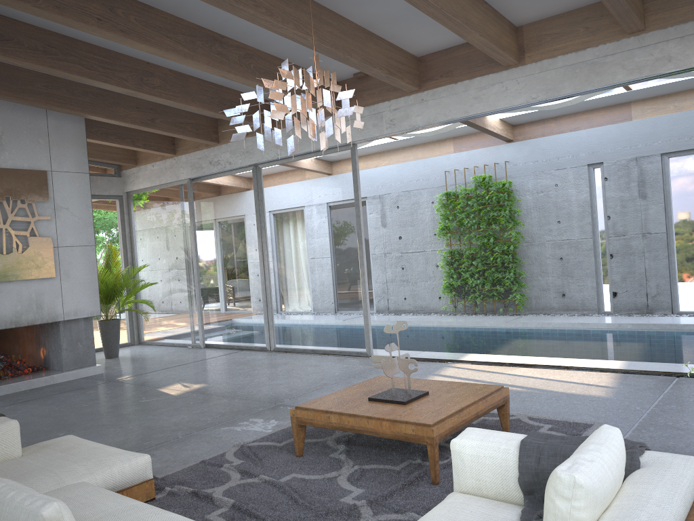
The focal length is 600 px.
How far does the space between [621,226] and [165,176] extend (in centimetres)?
748

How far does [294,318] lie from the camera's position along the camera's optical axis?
852 cm

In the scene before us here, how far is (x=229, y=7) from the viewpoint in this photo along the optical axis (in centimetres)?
475

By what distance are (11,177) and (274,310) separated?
148 inches

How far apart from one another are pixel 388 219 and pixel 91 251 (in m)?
6.17

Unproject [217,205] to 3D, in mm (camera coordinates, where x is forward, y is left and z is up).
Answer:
(9395, 2018, 863)

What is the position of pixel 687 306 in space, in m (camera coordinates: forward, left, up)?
(9.18, -5.20, -0.71)

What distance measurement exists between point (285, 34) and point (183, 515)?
12.9ft

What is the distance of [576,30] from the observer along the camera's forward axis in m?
5.76

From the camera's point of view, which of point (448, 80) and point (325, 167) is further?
point (325, 167)

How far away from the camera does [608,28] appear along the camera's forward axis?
5.58 metres

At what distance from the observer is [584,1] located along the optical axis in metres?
5.60

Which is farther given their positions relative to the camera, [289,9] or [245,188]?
[245,188]

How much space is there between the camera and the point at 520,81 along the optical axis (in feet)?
20.2

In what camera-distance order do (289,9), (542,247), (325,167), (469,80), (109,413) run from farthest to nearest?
(542,247), (325,167), (469,80), (109,413), (289,9)

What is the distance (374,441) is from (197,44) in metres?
4.10

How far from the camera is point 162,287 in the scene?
33.8 feet

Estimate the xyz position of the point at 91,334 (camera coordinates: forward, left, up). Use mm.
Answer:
(8090, 3434, -990)

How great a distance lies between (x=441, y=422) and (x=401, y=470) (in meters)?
0.44

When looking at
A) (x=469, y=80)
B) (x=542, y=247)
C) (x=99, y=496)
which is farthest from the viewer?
(x=542, y=247)

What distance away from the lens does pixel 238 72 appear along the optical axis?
627 centimetres

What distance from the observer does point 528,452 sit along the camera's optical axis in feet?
7.92
